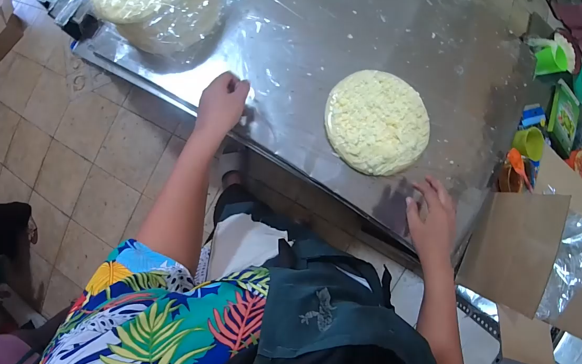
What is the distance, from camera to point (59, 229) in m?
1.260

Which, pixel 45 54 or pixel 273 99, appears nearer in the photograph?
pixel 273 99

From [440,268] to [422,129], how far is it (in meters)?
0.262

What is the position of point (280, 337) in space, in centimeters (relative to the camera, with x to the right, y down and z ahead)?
(-0.6, 11.1, 21.4)

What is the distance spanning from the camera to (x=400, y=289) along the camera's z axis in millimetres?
1363

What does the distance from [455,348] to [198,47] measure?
652 mm

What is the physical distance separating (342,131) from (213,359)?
1.499 ft

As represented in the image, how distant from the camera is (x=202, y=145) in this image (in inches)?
16.55

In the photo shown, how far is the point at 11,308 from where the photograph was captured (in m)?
1.077

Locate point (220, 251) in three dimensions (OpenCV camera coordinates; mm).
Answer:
(-122, 121, 547)

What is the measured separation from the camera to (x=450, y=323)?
39.8 cm

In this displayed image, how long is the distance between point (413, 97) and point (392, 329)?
448mm

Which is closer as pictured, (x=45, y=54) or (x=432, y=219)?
(x=432, y=219)

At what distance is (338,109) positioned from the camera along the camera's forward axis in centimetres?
56.7

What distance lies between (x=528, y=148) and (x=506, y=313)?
1.193 ft

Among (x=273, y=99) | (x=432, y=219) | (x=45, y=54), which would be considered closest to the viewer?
(x=432, y=219)

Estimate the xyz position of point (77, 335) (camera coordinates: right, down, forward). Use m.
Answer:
(-0.142, 0.101, 0.164)

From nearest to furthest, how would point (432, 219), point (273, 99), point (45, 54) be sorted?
point (432, 219) < point (273, 99) < point (45, 54)

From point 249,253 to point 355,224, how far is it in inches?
35.71

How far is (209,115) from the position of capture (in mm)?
437

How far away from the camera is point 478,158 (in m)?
0.598

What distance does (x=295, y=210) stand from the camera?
1317 mm
